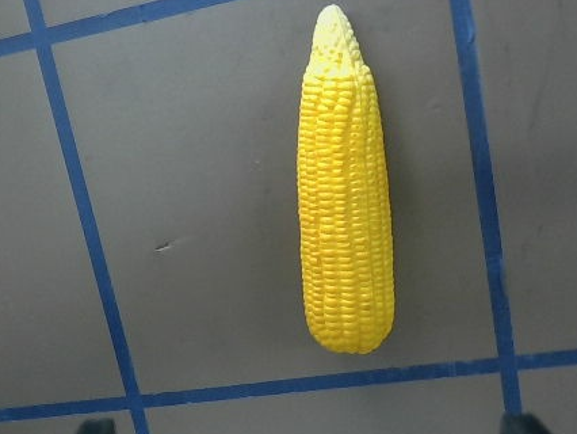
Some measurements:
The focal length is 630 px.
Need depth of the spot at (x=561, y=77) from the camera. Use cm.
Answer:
About 33.8 centimeters.
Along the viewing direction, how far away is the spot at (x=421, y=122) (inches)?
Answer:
About 13.9 inches.
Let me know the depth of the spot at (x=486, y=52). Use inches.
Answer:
About 13.4 inches.
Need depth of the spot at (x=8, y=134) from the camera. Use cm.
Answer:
About 38.2 centimeters.
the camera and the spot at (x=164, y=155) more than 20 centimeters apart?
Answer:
Yes.
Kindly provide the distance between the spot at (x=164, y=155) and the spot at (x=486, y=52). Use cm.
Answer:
About 19.1 centimeters.
